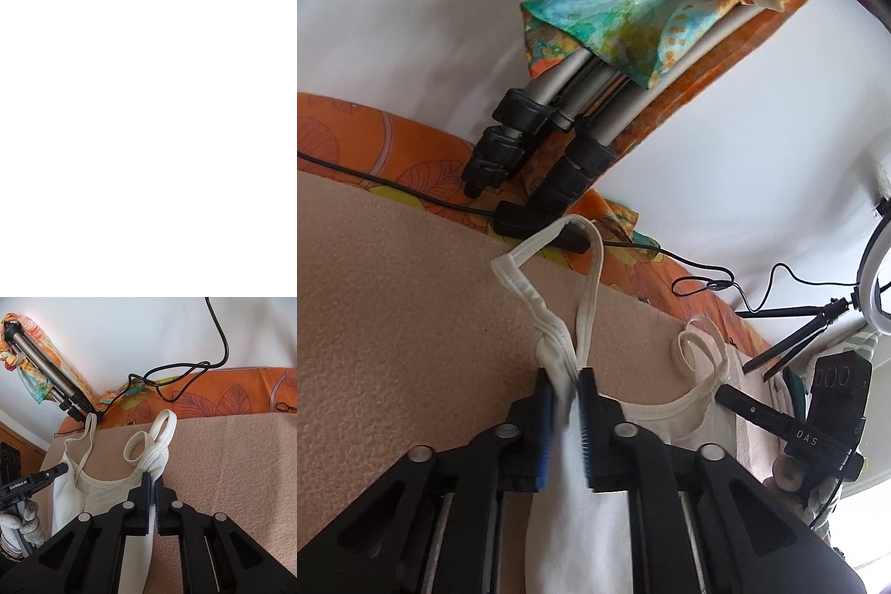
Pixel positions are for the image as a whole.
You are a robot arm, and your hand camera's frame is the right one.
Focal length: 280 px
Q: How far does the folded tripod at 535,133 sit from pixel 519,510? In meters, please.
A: approximately 0.19 m
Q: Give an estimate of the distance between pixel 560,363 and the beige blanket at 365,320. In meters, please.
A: approximately 0.09 m
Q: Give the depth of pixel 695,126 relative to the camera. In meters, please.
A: approximately 0.19 m
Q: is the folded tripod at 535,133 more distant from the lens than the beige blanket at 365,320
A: yes
